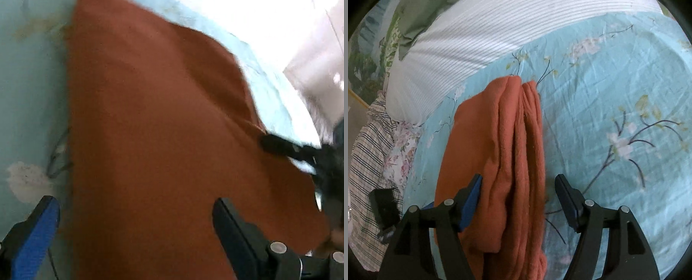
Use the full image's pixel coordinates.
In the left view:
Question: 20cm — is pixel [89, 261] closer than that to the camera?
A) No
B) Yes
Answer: B

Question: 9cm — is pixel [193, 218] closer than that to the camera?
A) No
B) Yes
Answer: A

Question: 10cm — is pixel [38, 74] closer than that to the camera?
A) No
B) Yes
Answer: A

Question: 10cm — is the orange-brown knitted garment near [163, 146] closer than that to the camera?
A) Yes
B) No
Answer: B

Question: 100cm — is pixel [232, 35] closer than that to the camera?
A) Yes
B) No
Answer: A

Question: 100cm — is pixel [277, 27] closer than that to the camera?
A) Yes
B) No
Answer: A

